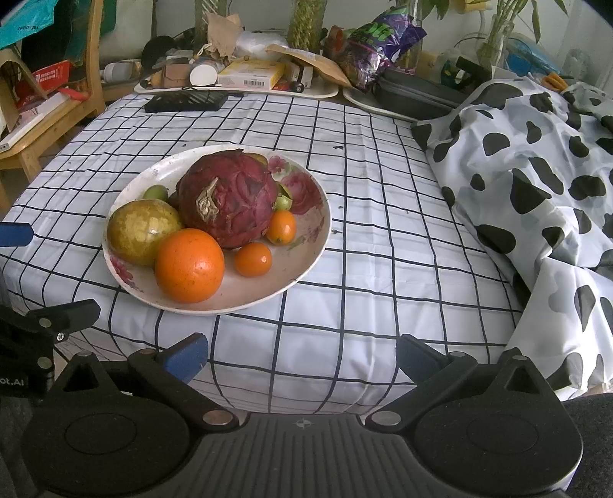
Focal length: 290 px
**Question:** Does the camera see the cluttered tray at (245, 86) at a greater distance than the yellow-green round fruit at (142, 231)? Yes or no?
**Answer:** Yes

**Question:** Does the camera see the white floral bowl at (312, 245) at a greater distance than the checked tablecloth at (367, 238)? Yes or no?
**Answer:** No

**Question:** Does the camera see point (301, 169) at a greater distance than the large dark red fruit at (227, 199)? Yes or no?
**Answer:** Yes

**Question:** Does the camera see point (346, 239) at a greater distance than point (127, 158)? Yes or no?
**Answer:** No

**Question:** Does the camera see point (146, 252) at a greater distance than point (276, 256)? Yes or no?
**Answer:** No

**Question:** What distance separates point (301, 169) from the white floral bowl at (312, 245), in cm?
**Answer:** 8.9cm

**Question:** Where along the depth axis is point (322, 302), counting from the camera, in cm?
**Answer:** 22.5cm

